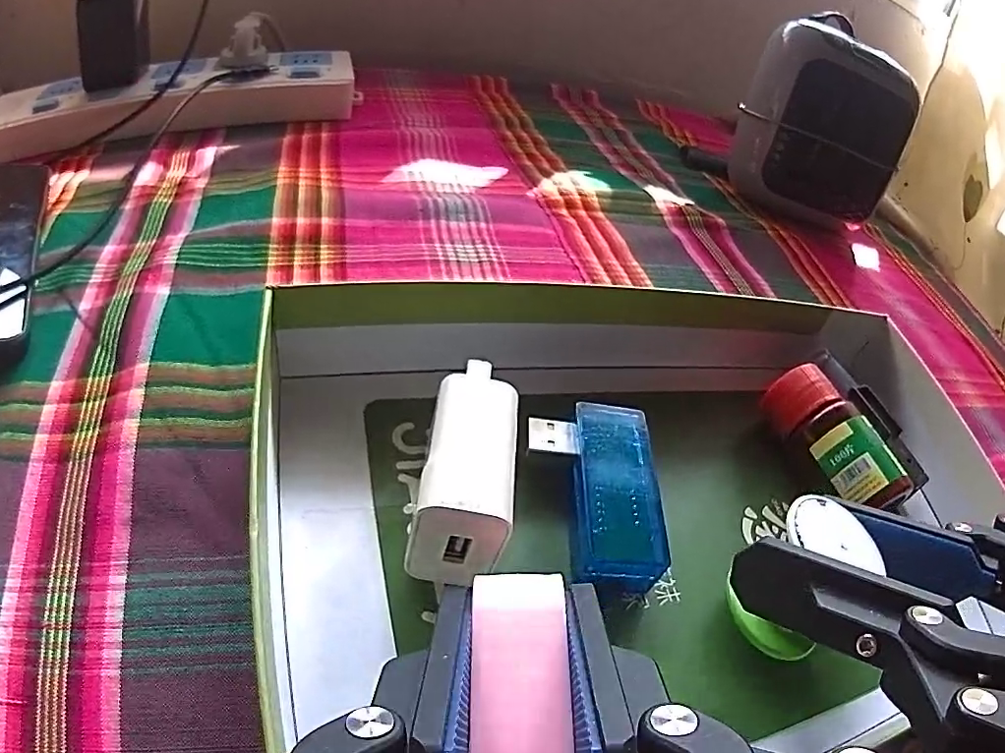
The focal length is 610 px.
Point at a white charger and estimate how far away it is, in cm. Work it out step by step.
Pixel: (469, 477)
Opposite edges: (422, 468), (514, 477)
Span in the image = sqrt((514 - 422)**2 + (477 - 468)**2) = 92 px
Physical span ~ 2.0 cm
Depth = focal length * physical span / span in the image = 610 * 2.0 / 92 = 13.3 cm
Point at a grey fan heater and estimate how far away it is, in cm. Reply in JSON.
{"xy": [823, 118], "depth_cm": 29.7}
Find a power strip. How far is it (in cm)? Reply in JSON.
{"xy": [159, 110], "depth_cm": 26.4}
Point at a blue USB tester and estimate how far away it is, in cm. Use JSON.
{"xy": [617, 498], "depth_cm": 15.5}
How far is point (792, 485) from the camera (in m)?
0.195
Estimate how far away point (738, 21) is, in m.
0.421
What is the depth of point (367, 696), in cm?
12.5
